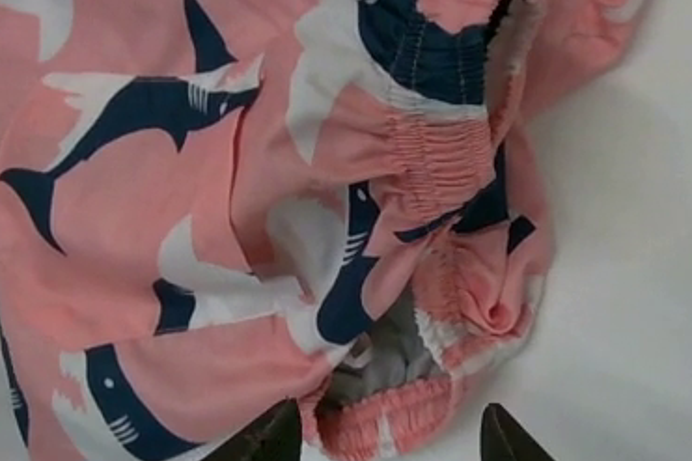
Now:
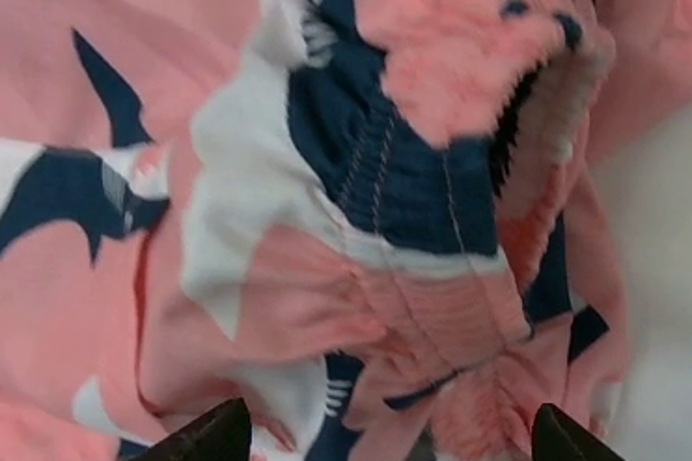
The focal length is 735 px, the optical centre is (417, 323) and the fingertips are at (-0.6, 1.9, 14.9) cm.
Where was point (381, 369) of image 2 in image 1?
[394, 208]
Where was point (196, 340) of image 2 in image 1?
[287, 163]
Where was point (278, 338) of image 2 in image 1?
[338, 168]
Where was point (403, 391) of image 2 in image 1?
[407, 227]
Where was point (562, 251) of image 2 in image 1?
[503, 173]
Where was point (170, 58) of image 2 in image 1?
[254, 8]
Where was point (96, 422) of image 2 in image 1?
[175, 262]
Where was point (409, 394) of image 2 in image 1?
[411, 230]
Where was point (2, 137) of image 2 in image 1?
[97, 71]
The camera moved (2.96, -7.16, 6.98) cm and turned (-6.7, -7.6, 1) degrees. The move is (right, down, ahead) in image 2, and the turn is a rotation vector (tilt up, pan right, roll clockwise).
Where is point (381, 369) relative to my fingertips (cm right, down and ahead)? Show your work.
Match in image 1: (394, 208)
Lens distortion: small
Without the rotation = (394, 208) rotated by (6.7, 7.6, -1) degrees = (490, 117)
Shift in y = 117 − 369 = -252 px
Pixels from centre = 117 − 323 = -206 px
Depth = (focal length × move down − pixels from centre × move ahead) ÷ shift = (735 × (-7.16) − (-206) × 6.98) ÷ (-252) = (-5262.6 − (-1437.88)) ÷ (-252) = -3824.72 ÷ (-252) = 15.2 cm
Right of the camera = (x − centre x) × depth ÷ focal length = (381 − 417) × 15.2 ÷ 735 = -0.7 cm
Down from the camera = (y − centre y) × depth ÷ focal length = (369 − 323) × 15.2 ÷ 735 = 1.0 cm
Offset = (right, down, depth) − fingertips = (-0.7, 1.0, 15.2) − (-0.6, 1.9, 14.9) = (-0.1, -0.9, 0.3) cm
Between the fingers? maybe
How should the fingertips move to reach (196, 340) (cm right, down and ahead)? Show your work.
Match in image 1: (287, 163)
Lens distortion: small
Without the rotation = (287, 163) rotated by (6.7, 7.6, -1) degrees = (380, 75)
Shift in y = 75 − 340 = -265 px
Pixels from centre = 75 − 323 = -248 px
Depth = (focal length × move down − pixels from centre × move ahead) ÷ shift = (735 × (-7.16) − (-248) × 6.98) ÷ (-265) = (-5262.6 − (-1731.04)) ÷ (-265) = -3531.56 ÷ (-265) = 13.3 cm
Right of the camera = (x − centre x) × depth ÷ focal length = (196 − 417) × 13.3 ÷ 735 = -4.0 cm
Down from the camera = (y − centre y) × depth ÷ focal length = (340 − 323) × 13.3 ÷ 735 = 0.3 cm
Offset = (right, down, depth) − fingertips = (-4.0, 0.3, 13.3) − (-0.6, 1.9, 14.9) = (-3.4, -1.6, -1.6) cm
Between the fingers? no
